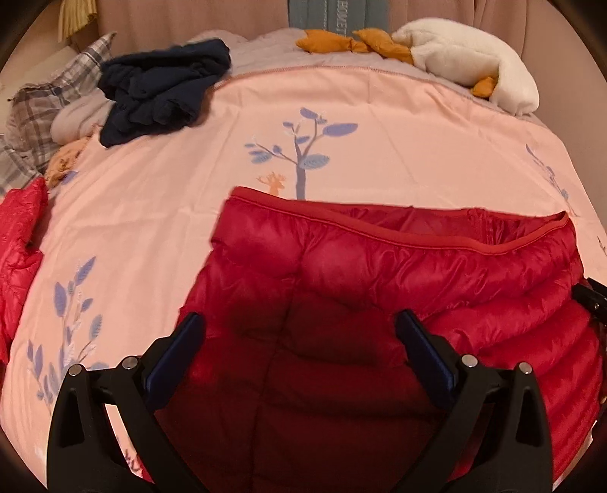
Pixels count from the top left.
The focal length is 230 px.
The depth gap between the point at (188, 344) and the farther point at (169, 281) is 89mm.
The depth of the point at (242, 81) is 342mm.
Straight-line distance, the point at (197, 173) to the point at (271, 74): 246mm.
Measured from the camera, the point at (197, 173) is 261mm away.
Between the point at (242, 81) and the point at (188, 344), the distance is 431mm.
